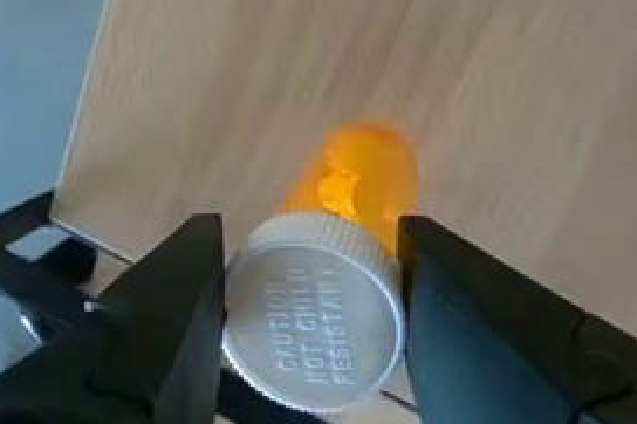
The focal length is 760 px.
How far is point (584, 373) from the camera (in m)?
0.06
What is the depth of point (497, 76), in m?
0.15
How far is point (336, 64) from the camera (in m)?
0.17
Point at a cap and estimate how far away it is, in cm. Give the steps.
Pixel: (312, 333)
Endpoints: (313, 214), (313, 411)
Apparent span = 411 - 214 = 197 px
Real span ~ 2.8 cm
Distance = focal length * real span / apparent span = 760 * 2.8 / 197 = 10.8 cm
